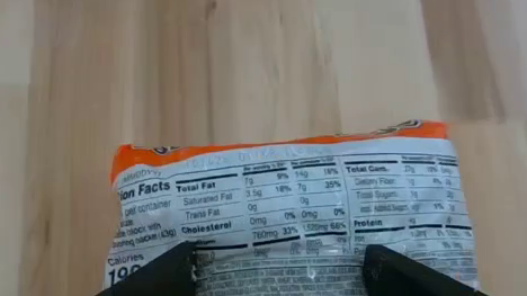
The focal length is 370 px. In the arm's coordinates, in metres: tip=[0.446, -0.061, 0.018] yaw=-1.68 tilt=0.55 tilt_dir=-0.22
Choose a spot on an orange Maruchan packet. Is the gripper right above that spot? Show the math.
Orange Maruchan packet: at (289, 218)
Where the gripper would land: (284, 261)
Error right in the picture ≈ 0.001 m
Error up in the picture ≈ 0.011 m
Picture right, in the arm's axes = (cos(yaw), sin(yaw)) = (cos(-1.68), sin(-1.68)) = (-0.109, -0.994)
Picture up, in the arm's axes = (-sin(yaw), cos(yaw)) = (0.994, -0.109)
Move = error right · picture right + error up · picture up = 0.001 · (-0.109, -0.994) + 0.011 · (0.994, -0.109) = (0.011, -0.002) m
Goal = tip + move = (0.446, -0.061) + (0.011, -0.002) = (0.457, -0.063) m
Distance to move = √(0.011² + (-0.002)²) = 0.011 m
Lined up (within 0.02 m)? 0.011 < 0.02, so yes
